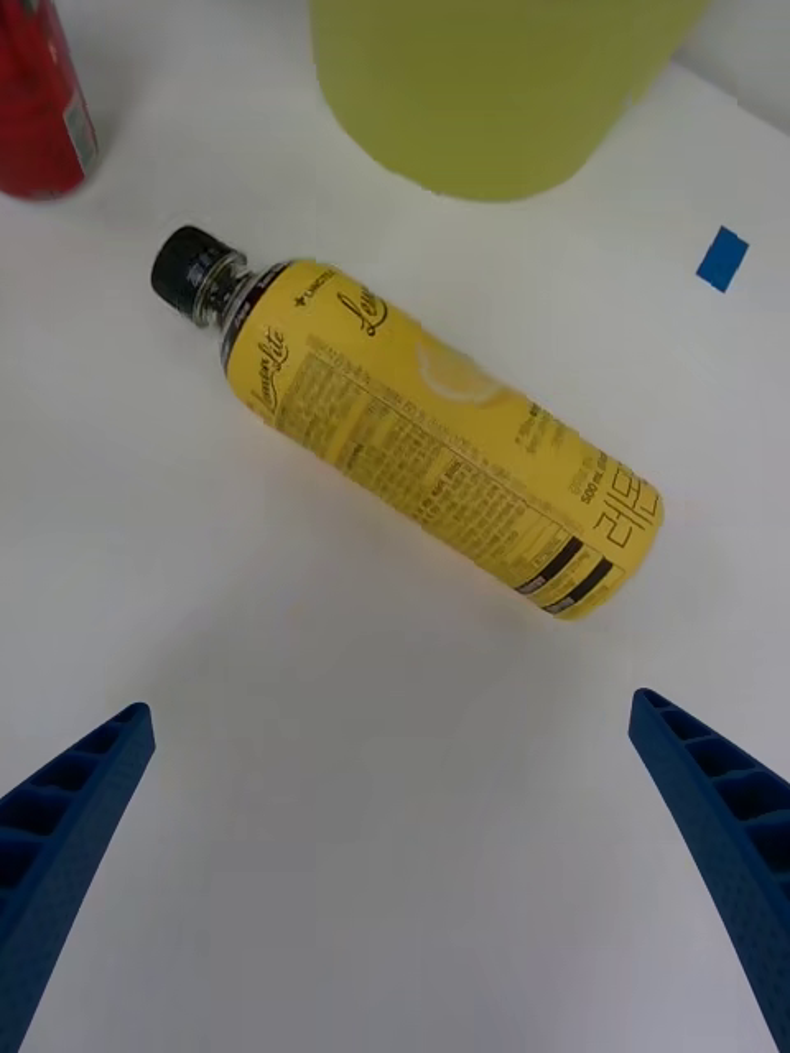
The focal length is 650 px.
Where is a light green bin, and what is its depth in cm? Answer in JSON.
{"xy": [494, 81], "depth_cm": 24.7}
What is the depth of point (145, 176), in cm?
28.4
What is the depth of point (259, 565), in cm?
26.1
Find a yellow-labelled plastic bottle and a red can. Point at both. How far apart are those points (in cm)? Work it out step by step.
Yellow-labelled plastic bottle: at (433, 433), depth ≈ 22.1 cm
Red can: at (41, 101), depth ≈ 23.2 cm
Difference in the image plane ≈ 18.7 cm
Depth difference = 23.2 − 22.1 = 1.1 cm
Straight-line distance = √(difference in the image plane² + depth difference²) = √(18.7² + 1.1²) = 18.7 cm
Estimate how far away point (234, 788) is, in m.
0.243
